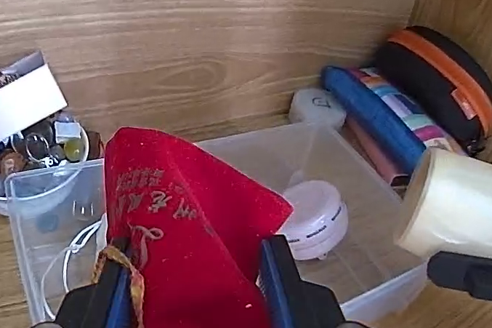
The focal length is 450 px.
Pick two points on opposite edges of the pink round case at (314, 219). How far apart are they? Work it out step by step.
Physical size ~ 6.0 cm
Endpoints: (314, 180), (314, 260)
Apparent size = 260 - 180 = 80 px
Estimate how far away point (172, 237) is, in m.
0.113
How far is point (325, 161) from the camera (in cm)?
37.0
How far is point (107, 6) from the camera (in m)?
0.347
